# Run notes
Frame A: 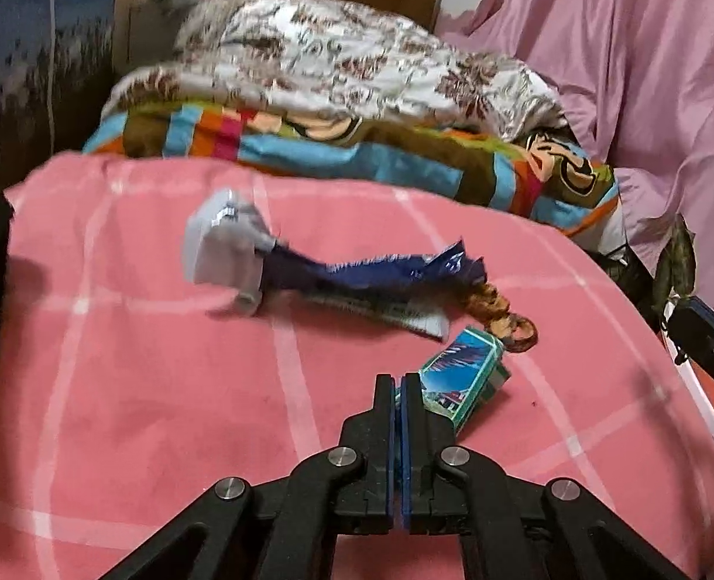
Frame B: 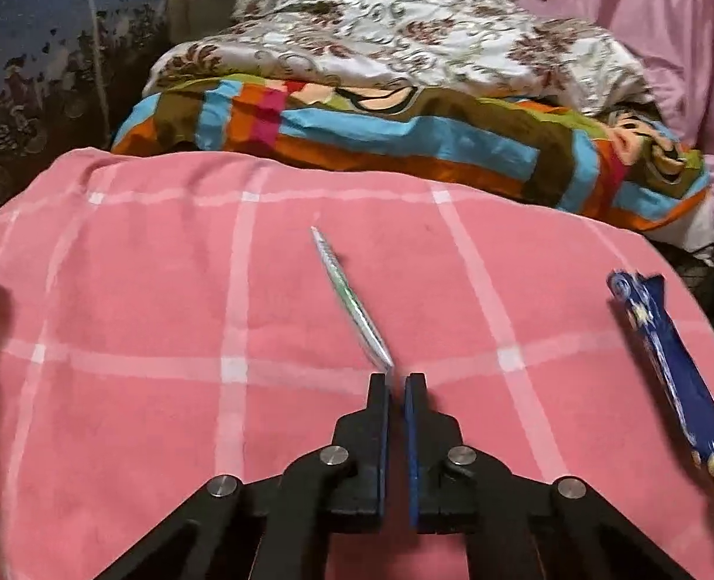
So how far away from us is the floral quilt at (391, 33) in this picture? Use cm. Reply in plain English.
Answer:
Around 67.7 centimetres.
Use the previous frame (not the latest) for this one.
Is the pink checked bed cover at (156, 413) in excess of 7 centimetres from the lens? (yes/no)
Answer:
yes
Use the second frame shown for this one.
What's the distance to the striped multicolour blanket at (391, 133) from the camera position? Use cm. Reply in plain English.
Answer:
The striped multicolour blanket at (391, 133) sits about 45.9 centimetres away.
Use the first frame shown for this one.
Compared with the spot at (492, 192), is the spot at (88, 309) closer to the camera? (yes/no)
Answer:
yes
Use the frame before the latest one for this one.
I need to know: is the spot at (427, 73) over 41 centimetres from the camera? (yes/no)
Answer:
yes
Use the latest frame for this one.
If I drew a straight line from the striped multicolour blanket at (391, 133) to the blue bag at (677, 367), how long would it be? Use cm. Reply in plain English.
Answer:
Straight line: 44.4 centimetres.
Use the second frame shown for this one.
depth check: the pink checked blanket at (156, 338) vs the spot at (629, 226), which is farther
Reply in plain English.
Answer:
The farther one is the spot at (629, 226).
